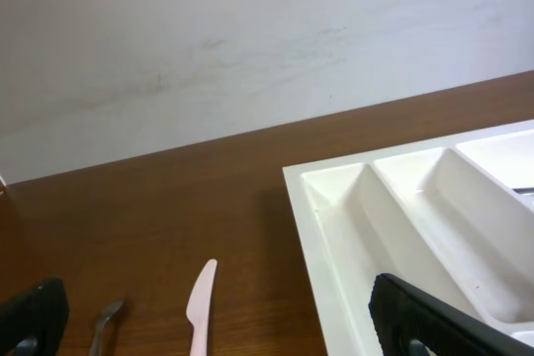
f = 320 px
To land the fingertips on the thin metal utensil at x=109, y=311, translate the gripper 0.109m to the left, 0.179m down and 0.150m forward.
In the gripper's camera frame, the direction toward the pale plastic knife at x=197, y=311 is down.
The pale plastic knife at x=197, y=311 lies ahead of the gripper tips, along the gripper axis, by 0.137m.
